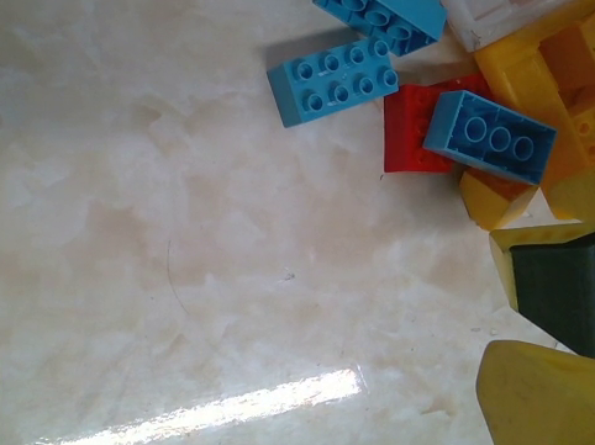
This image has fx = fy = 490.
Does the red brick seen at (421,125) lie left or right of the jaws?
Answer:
right
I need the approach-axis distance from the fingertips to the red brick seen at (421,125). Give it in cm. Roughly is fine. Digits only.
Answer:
19
